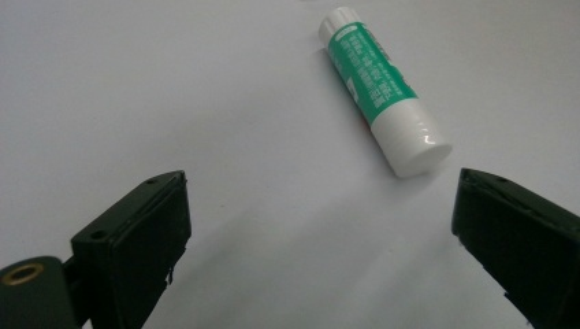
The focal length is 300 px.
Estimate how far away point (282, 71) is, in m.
0.171
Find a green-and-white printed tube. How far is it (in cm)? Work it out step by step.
Position in the image: (416, 147)
Edge pixels: (359, 105), (401, 76)
Apparent span = sqrt((401 - 359)^2 + (105 - 76)^2) = 51 px
True span ≈ 2.2 cm
Distance from the camera = focal length * true span / apparent span = 300 * 2.2 / 51 = 12.9 cm
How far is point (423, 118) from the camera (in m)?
0.125
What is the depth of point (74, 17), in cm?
19.0
